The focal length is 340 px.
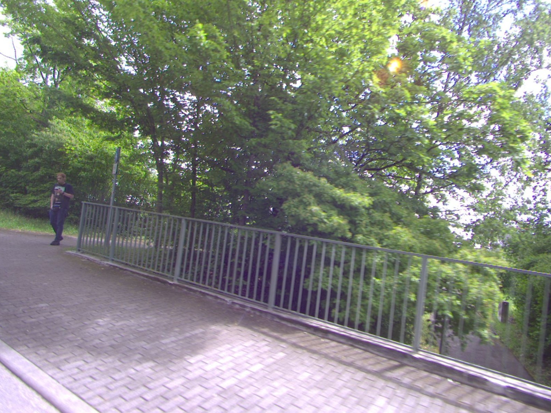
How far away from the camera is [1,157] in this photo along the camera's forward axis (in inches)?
573

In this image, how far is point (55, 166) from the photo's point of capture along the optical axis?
45.9 ft

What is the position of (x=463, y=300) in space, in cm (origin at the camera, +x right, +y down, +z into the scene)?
(334, 160, 578)

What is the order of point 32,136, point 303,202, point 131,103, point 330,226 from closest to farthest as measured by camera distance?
point 330,226, point 303,202, point 131,103, point 32,136

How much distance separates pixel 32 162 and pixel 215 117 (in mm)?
11061

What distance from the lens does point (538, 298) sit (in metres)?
12.6

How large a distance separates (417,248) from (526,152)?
15.0 feet

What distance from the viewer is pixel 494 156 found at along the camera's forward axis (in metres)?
7.15

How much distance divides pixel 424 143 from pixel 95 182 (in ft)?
41.3

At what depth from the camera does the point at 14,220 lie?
12352 mm

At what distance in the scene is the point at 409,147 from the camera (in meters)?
7.31

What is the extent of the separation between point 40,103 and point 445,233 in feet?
56.2

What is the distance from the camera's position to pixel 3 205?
49.5 ft

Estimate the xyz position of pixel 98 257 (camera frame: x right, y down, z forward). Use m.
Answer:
(-4.27, 1.20, 8.49)

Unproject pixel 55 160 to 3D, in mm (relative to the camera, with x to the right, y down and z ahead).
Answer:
(-8225, -1643, 13408)

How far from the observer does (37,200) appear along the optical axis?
13477 millimetres

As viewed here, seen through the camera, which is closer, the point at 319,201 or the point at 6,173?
the point at 319,201

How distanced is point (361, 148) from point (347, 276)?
4804 millimetres

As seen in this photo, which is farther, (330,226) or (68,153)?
(68,153)

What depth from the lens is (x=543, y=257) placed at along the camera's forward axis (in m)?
11.2

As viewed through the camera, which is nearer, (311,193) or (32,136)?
(311,193)

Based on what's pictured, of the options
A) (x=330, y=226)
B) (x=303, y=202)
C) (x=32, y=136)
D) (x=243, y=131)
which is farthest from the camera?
(x=32, y=136)

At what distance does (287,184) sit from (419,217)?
3.26 meters
